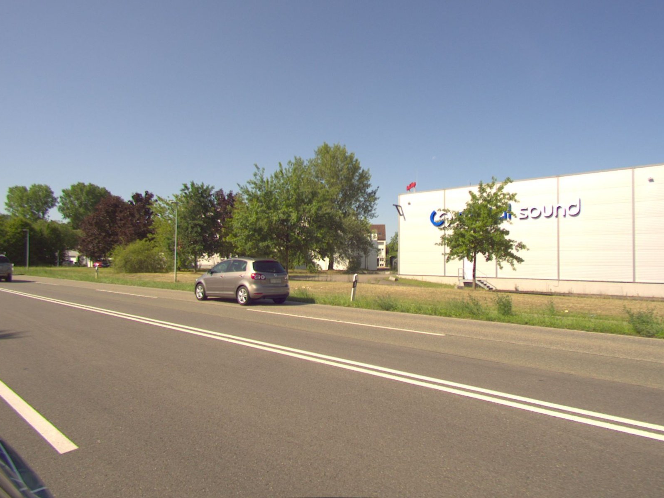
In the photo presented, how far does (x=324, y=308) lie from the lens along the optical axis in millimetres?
13396

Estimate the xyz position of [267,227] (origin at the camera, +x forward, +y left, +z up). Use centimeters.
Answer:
(2613, 404, 134)

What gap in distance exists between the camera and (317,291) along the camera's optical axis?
12772mm

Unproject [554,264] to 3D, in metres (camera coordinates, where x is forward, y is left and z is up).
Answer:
(33.72, -18.16, -1.26)

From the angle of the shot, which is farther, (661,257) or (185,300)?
(661,257)

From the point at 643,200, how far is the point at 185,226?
37100mm

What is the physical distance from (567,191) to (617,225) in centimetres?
435

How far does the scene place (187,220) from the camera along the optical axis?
38.2 meters

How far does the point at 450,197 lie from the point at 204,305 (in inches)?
1227

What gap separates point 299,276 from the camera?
12.4 m

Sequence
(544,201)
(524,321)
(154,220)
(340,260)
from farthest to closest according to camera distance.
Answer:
(340,260) → (154,220) → (544,201) → (524,321)

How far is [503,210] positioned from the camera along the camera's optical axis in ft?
61.6

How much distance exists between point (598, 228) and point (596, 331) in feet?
89.1

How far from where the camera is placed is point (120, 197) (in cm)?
6030

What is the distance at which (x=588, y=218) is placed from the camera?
32.2 metres

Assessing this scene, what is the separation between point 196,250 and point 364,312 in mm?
27917

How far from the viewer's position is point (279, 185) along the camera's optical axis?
30478mm

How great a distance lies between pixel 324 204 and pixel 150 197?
3494 centimetres

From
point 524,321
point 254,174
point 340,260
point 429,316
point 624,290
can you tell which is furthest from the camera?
point 340,260

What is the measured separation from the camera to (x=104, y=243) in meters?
56.7

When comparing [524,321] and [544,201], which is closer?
[524,321]

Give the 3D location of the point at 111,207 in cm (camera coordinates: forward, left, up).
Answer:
(5821, 3097, 569)

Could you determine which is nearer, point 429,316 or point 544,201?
point 429,316
